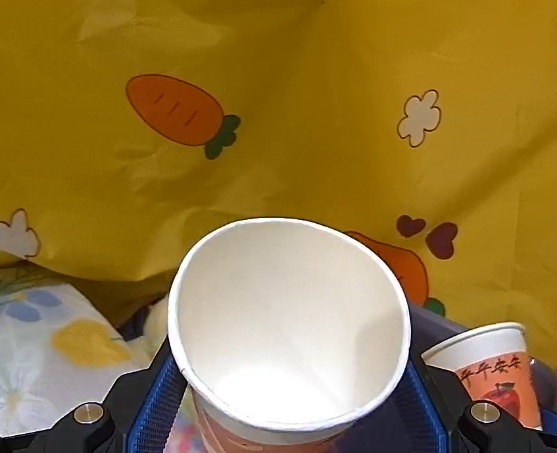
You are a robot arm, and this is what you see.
Q1. From where this photo was taken, how far away is the surface at (352, 230) in centimetres?
A1. 51.3 centimetres.

Q2. Along the viewing direction, how far away is the surface at (239, 154) in centimetres?
A2. 55.8 centimetres.

Q3. how about the surface at (368, 353), is it farther than 20 centimetres from the camera
Yes or no?
A3. No.

Q4. Check whether the distance from the camera to the surface at (473, 149) exceeds 55 centimetres. Yes or no?
A4. No.

Q5. Check which of the surface at (250, 90) and the surface at (159, 379) is farther from the camera.
A5. The surface at (250, 90).

